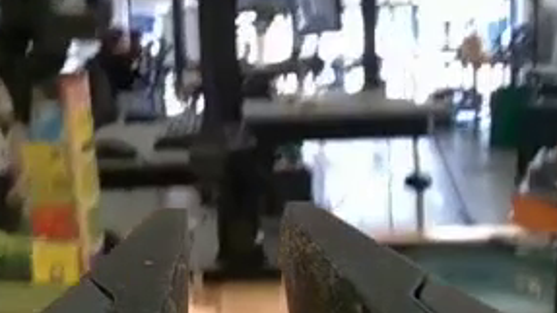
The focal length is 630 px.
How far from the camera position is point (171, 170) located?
3.930 feet

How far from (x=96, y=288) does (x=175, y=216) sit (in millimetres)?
27

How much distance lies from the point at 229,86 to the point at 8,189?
0.907 ft

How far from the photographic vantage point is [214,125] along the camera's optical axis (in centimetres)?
74.4

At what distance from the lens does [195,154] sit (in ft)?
2.474

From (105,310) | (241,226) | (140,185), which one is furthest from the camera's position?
(140,185)

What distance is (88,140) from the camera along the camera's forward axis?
0.637m

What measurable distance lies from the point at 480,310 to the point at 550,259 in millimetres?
766

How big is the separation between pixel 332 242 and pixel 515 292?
0.692 m

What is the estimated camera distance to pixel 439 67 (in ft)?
17.057

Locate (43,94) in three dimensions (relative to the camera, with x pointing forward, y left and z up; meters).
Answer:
(0.591, 0.232, 0.061)

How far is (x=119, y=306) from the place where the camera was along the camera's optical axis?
0.067 meters

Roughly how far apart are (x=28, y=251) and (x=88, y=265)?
0.064 metres

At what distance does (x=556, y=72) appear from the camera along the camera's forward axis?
5.020m

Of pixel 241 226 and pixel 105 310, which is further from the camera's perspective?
pixel 241 226

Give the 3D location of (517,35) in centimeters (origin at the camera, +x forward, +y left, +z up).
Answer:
(509.7, -180.9, 93.9)

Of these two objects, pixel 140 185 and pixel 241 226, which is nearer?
pixel 241 226

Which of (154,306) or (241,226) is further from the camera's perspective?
(241,226)

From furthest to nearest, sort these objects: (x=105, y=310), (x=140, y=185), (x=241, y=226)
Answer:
(x=140, y=185) > (x=241, y=226) > (x=105, y=310)

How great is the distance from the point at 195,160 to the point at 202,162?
0.013m

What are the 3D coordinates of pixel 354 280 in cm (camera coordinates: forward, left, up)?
(7.7, -0.8, -1.4)

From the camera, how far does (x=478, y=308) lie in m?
0.071

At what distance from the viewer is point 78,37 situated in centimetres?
53.0
